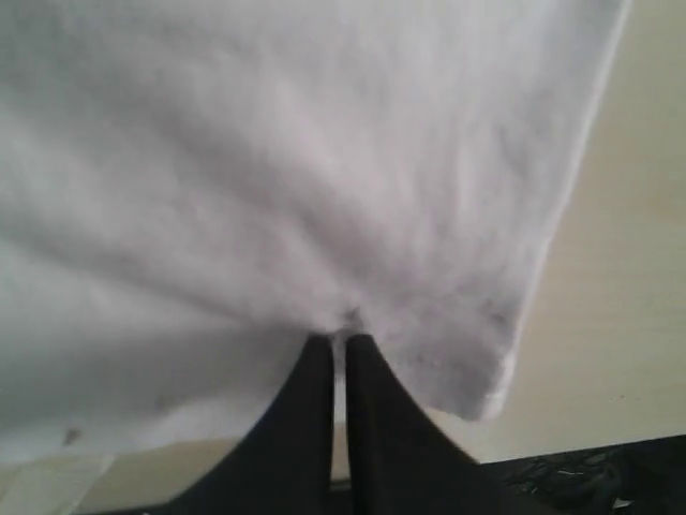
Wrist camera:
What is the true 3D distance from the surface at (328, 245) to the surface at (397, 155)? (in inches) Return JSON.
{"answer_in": 1.0}
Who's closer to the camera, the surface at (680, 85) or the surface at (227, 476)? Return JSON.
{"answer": "surface at (227, 476)"}
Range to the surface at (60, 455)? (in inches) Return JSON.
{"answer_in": 5.3}
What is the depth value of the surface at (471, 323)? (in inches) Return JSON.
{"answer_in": 5.4}
